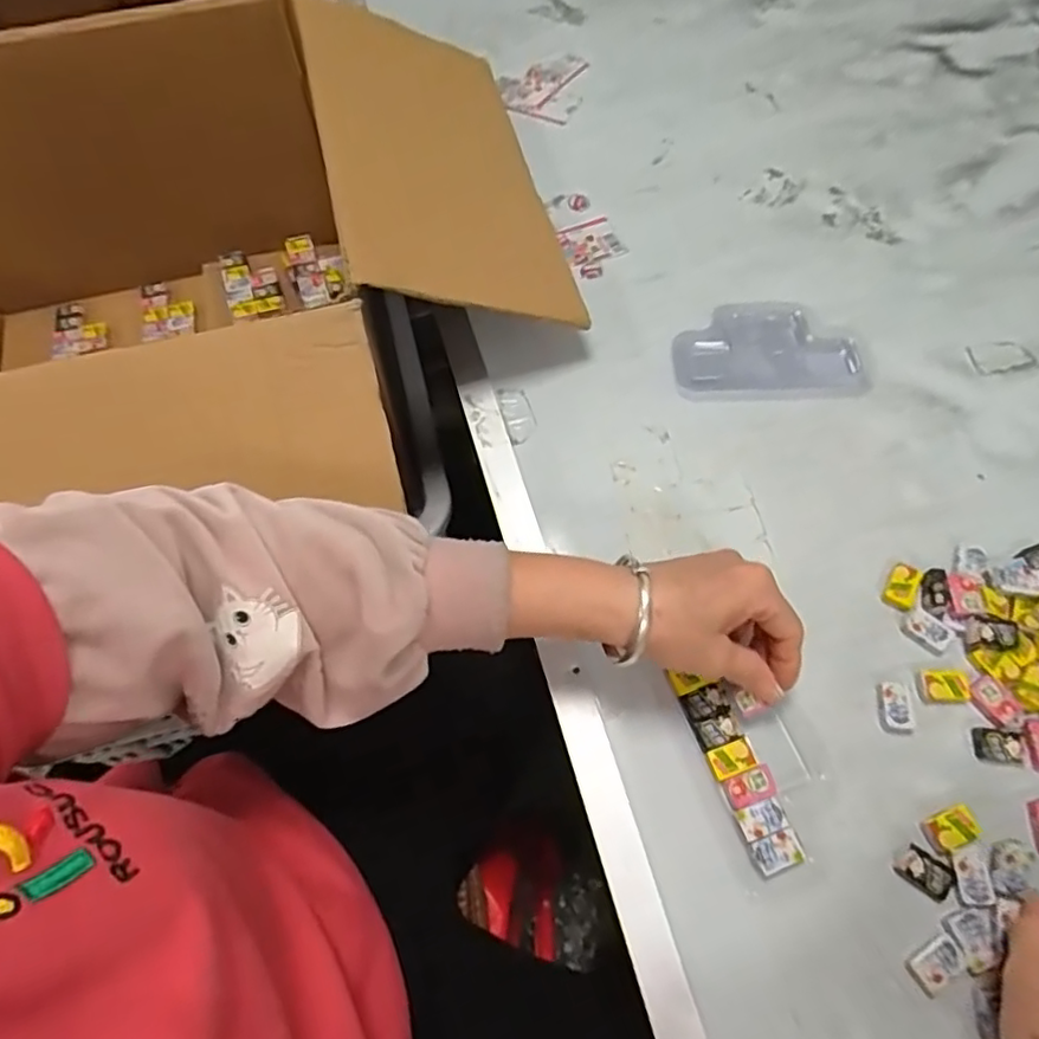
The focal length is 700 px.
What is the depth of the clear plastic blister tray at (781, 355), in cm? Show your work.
Edges: (671, 351), (856, 347)
Physical size ≈ 13.6 cm
Apparent size = sqrt((856 - 671)^2 + (351 - 347)^2) = 185 px
Depth = focal length * physical size / apparent size = 700 * 13.6 / 185 = 51.5 cm
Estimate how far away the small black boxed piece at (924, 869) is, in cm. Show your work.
Edges: (898, 854), (951, 890)
Physical size ≈ 3.4 cm
Apparent size = sqrt((951 - 898)^2 + (890 - 854)^2) = 64 px
Depth = focal length * physical size / apparent size = 700 * 3.4 / 64 = 37.2 cm
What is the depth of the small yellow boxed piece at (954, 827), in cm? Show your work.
Edges: (928, 841), (975, 817)
Physical size ≈ 2.9 cm
Apparent size = sqrt((975 - 928)^2 + (841 - 817)^2) = 53 px
Depth = focal length * physical size / apparent size = 700 * 2.9 / 53 = 38.3 cm
